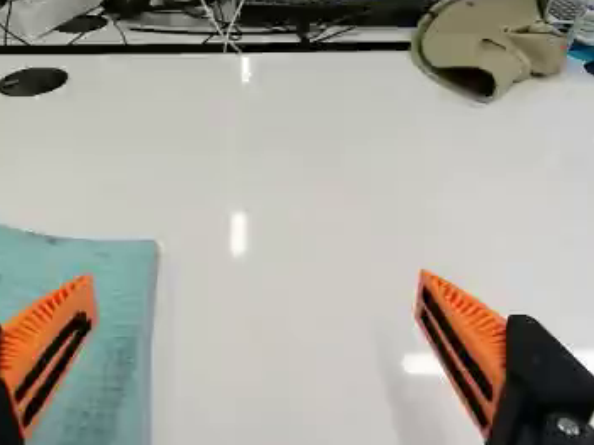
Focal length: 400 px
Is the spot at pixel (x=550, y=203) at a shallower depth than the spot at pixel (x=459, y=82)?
yes

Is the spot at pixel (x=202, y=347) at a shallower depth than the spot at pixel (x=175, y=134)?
yes

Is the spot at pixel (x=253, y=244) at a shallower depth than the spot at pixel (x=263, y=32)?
yes

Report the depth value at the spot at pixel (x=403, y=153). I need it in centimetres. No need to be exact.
42 centimeters

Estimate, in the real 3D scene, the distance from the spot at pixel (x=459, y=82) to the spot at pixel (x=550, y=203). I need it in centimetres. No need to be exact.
24 centimeters

